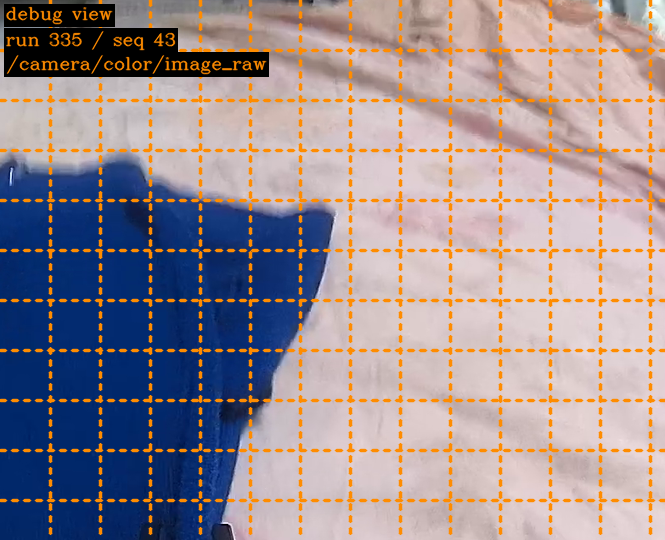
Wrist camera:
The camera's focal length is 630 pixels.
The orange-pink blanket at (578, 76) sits 639 millimeters from the camera.
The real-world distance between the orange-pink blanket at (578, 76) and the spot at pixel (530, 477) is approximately 562 millimeters.
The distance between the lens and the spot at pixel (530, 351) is 261 millimeters.
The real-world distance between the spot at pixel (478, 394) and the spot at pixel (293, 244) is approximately 107 millimeters.
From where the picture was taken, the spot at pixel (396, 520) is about 179 millimeters away.
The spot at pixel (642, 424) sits 234 millimeters from the camera.
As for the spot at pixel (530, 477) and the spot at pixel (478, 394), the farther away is the spot at pixel (478, 394).
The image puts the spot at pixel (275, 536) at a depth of 168 millimeters.
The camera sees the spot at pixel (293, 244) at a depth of 287 millimeters.
